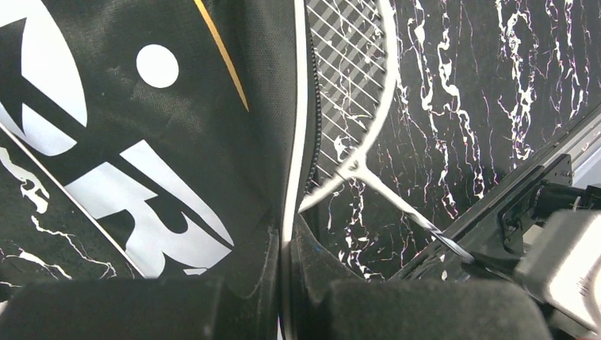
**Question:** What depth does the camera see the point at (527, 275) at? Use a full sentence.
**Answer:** The point at (527, 275) is at a depth of 13.4 cm.

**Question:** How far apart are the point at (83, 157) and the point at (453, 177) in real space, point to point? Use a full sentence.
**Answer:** The distance from the point at (83, 157) to the point at (453, 177) is 41.9 cm.

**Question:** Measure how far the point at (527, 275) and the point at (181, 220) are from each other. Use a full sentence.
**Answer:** distance from the point at (527, 275) to the point at (181, 220) is roughly 24.2 cm

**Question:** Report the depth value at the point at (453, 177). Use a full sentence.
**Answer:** The camera's distance to the point at (453, 177) comes out to 45.9 cm.

